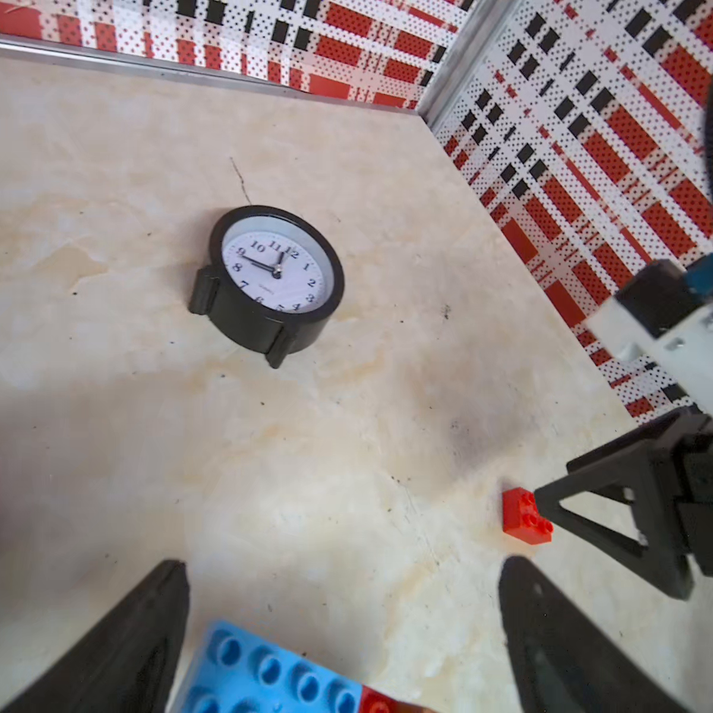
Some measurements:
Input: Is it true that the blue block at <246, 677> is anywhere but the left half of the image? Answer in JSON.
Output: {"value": "no"}
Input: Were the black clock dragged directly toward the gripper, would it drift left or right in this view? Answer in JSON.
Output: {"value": "right"}
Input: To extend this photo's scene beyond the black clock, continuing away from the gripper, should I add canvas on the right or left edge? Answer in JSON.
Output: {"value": "left"}
